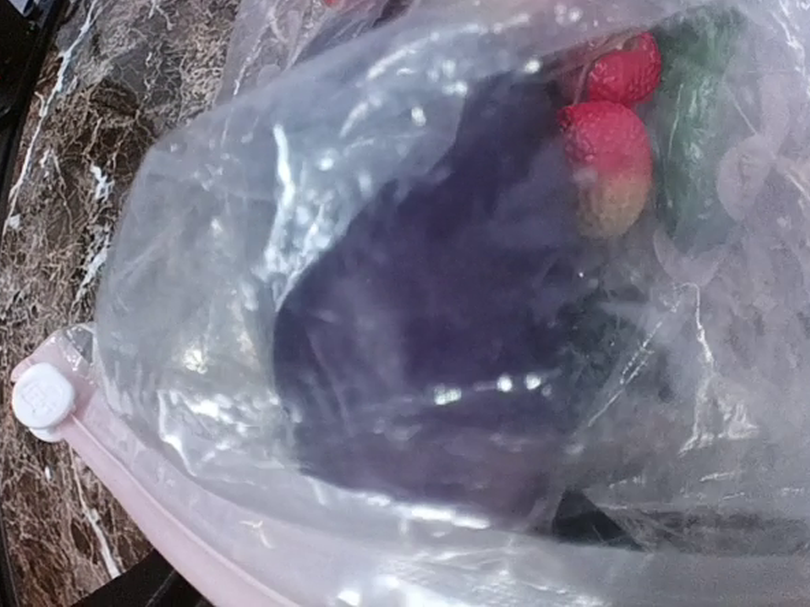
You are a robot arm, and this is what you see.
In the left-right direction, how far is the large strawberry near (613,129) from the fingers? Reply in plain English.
0.059 meters right.
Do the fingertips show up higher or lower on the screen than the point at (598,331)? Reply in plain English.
The fingertips are lower in the photo.
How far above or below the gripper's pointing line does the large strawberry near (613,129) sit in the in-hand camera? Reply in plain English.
Just 0.075 meters up.
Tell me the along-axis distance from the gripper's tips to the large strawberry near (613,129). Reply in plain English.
I'd say 0.062 meters.
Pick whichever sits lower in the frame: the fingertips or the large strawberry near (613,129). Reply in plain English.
The fingertips are lower in the frame.
